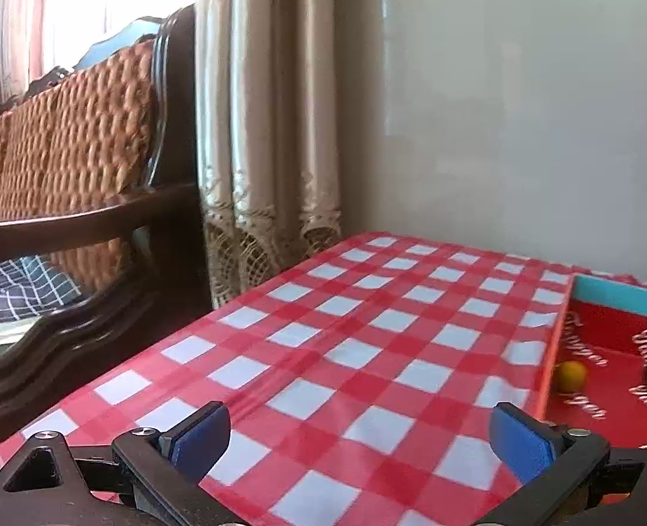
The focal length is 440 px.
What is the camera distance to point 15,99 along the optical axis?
128.2 centimetres

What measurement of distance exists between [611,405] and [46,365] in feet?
2.189

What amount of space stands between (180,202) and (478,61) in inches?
19.01

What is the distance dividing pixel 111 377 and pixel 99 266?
515mm

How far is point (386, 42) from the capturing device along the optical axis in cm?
57.9

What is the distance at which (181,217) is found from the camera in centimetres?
68.1

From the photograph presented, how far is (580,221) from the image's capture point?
493 mm

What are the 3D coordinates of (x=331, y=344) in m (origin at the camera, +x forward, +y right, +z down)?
(0.326, 0.006, 0.061)

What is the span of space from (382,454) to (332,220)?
1.506 feet

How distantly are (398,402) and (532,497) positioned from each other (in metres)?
0.198

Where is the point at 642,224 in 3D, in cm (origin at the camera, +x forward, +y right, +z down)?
(44.3, 39.4, -5.7)

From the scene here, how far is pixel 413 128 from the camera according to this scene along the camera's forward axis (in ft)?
1.947

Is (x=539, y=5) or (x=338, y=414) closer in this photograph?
(x=338, y=414)

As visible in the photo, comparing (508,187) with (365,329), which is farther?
(508,187)

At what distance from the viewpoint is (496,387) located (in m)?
0.262

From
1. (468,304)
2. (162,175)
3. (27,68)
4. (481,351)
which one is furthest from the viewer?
(27,68)

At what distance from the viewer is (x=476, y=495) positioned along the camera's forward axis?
0.180 meters

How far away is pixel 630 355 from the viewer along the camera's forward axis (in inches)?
10.96

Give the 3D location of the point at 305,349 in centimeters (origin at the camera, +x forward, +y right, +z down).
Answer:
(31.9, -1.4, 6.3)

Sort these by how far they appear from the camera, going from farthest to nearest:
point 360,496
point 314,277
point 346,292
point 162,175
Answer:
1. point 162,175
2. point 314,277
3. point 346,292
4. point 360,496

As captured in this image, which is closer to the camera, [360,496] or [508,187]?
[360,496]

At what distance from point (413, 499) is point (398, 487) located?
11 millimetres

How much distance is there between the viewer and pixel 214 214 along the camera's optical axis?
2.024ft
